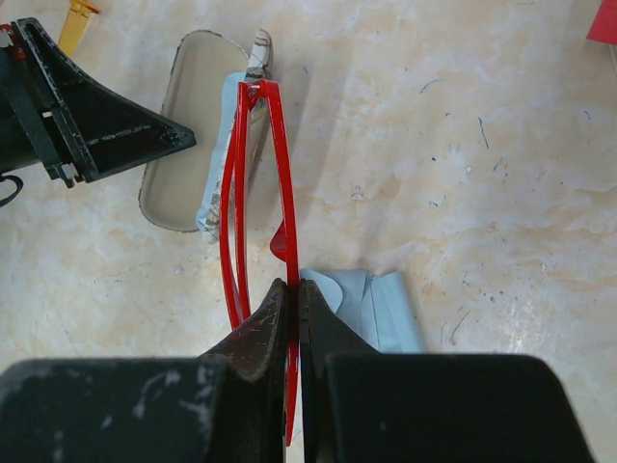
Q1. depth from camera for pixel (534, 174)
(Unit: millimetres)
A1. About 262 millimeters

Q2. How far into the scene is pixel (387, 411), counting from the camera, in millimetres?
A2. About 31 millimeters

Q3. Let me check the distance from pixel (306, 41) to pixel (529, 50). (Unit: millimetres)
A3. About 173 millimeters

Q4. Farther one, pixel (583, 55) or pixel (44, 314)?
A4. Pixel (44, 314)

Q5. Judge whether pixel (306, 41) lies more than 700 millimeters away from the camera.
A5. No

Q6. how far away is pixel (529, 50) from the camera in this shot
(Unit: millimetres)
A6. About 270 millimeters

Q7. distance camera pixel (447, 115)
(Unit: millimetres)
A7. About 283 millimeters

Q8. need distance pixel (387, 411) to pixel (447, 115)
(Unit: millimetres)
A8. About 290 millimeters

